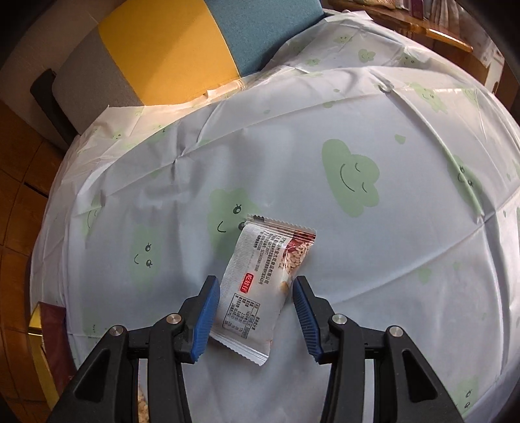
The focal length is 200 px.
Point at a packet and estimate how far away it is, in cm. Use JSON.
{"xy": [269, 253], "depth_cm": 11.9}
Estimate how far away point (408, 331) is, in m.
0.089
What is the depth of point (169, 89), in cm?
55.2
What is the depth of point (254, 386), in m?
0.104
